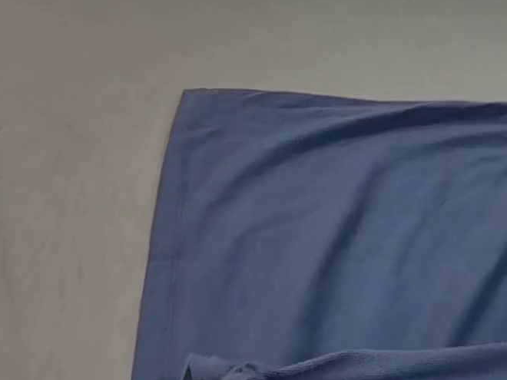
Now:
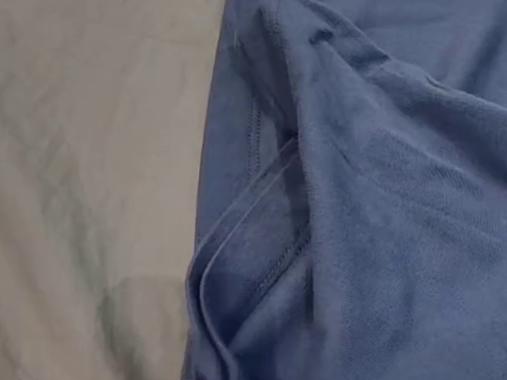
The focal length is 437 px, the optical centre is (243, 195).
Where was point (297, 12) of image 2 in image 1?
out of view
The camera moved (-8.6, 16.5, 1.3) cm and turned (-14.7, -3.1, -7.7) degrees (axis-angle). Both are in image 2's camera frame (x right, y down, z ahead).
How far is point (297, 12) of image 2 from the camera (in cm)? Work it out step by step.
Same point in image 1: out of view, so can't triangulate
Estimated depth ≈ 21.3 cm
